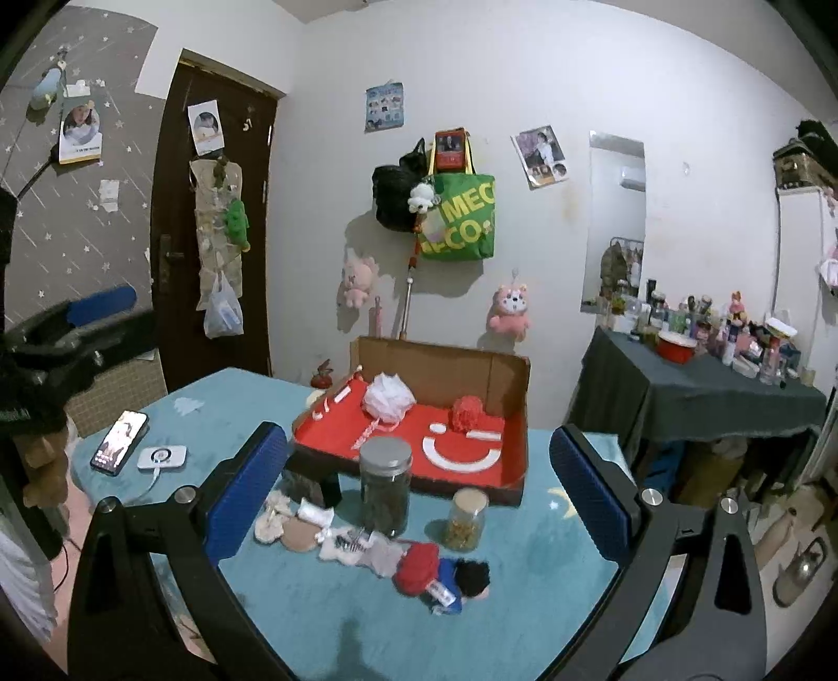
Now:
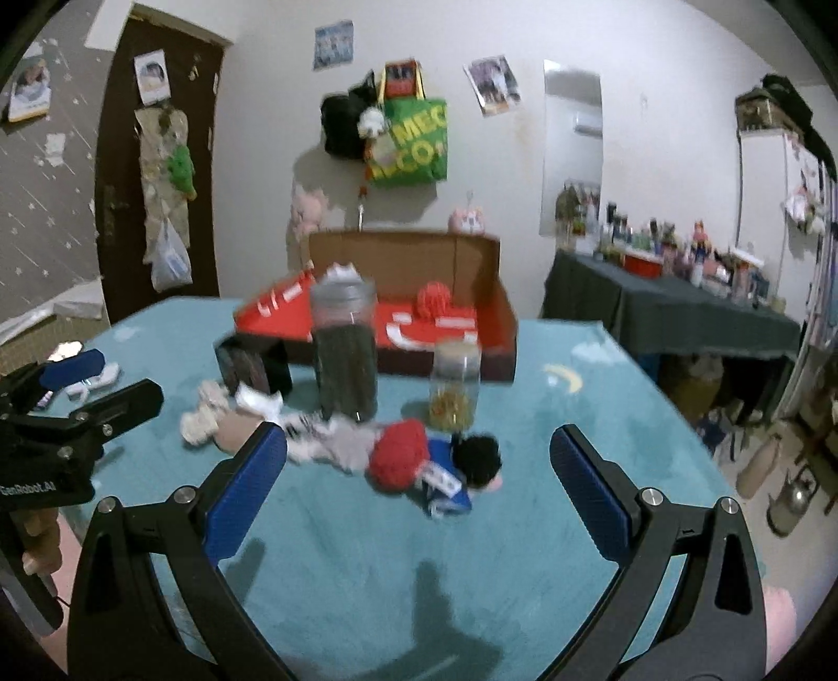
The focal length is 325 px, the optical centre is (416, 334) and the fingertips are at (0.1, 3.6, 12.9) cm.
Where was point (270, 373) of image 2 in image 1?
[324, 489]
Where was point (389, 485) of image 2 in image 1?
[407, 591]
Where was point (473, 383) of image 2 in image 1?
[481, 518]
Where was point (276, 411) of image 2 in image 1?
[330, 524]
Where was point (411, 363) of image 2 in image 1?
[437, 487]
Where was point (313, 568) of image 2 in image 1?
[349, 639]
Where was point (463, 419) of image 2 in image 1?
[470, 544]
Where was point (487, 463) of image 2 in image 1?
[477, 584]
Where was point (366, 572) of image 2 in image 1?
[383, 645]
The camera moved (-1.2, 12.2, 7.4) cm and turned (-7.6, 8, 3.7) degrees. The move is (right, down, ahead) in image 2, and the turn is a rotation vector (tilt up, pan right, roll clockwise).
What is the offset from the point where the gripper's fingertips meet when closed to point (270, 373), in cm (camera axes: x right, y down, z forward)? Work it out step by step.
Same point in image 1: (324, 489)
Lens distortion: too large to triangulate
Depth by eye ≈ 28.8 cm
Right of the camera ≈ -14.0 cm
Down from the camera ≈ 3.8 cm
From the fingertips = (right, down, depth) - fingertips = (-14.0, 3.8, 28.8) - (0.1, 3.6, 12.9) = (-14.1, 0.2, 15.9) cm
Between the fingers? no
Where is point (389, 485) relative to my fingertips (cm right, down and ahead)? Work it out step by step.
Same point in image 1: (407, 591)
Lens distortion: too large to triangulate
Depth by eye ≈ 20.8 cm
Right of the camera ≈ -1.9 cm
Down from the camera ≈ 10.5 cm
From the fingertips = (right, down, depth) - fingertips = (-1.9, 10.5, 20.8) - (0.1, 3.6, 12.9) = (-2.0, 6.9, 7.9) cm
Between the fingers? no
